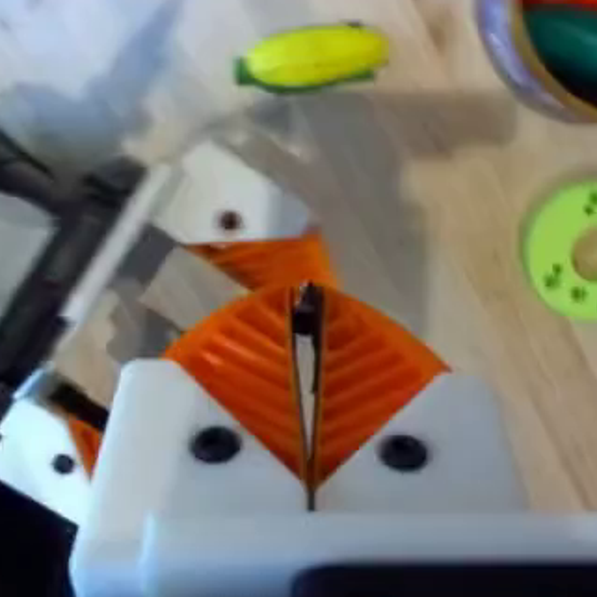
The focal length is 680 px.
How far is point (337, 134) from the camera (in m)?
0.429
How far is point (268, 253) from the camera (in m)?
0.268
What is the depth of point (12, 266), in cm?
24.1
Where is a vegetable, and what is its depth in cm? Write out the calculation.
Pixel: (313, 56)
Edge pixels: (236, 66), (387, 51)
Size in the image = sqrt((387 - 236)**2 + (66 - 51)**2) = 152 px
True size ~ 8.9 cm
Depth = focal length * true size / size in the image = 680 * 8.9 / 152 = 39.8 cm
